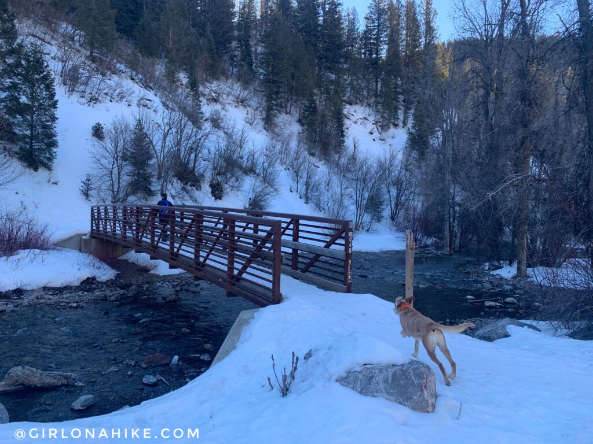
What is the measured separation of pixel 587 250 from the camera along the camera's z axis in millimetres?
8414

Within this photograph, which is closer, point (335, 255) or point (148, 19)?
point (335, 255)

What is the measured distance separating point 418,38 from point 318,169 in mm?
27062

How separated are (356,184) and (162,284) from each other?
22913mm

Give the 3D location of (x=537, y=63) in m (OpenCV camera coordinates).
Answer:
(8.22, -5.43, 13.99)

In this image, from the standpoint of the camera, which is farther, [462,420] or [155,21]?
[155,21]

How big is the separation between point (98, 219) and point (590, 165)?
17305mm

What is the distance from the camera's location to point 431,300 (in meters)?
12.2

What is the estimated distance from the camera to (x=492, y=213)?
15.0 m

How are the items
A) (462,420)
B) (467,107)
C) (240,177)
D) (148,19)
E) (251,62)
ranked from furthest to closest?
(251,62) → (148,19) → (240,177) → (467,107) → (462,420)

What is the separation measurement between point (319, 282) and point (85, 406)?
496cm

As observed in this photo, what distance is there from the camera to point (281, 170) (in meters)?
36.2

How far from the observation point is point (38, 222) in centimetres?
1934

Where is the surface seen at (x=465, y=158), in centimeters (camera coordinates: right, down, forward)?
(791, -300, 1920)

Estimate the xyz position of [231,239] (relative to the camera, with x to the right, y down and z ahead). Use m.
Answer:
(-1.36, 0.36, 8.53)

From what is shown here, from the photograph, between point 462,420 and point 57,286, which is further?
point 57,286

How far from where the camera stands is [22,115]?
22203 mm

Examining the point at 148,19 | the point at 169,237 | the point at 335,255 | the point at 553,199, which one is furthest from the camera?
the point at 148,19

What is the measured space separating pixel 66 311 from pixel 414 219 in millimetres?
23206

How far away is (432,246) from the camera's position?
27344 millimetres

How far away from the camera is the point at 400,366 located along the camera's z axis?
3.96m

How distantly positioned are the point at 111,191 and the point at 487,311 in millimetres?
22068

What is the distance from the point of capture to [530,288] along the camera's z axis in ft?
35.1
